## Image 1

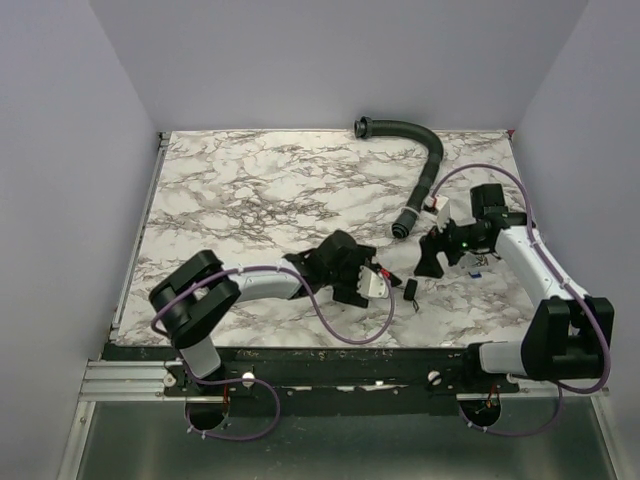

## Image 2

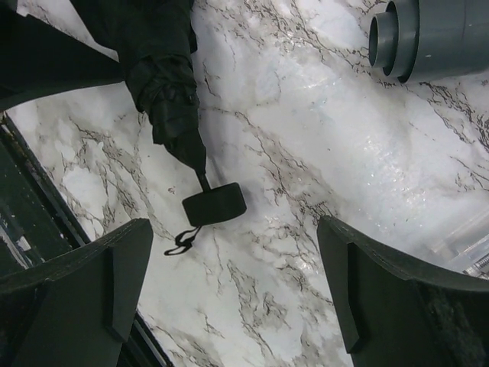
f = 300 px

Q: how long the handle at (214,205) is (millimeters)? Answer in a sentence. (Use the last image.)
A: I'd guess 47 mm.
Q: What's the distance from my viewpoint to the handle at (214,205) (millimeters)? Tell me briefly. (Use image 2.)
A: Roughly 218 mm.
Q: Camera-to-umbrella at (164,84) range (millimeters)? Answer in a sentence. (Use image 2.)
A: I'd say 197 mm.
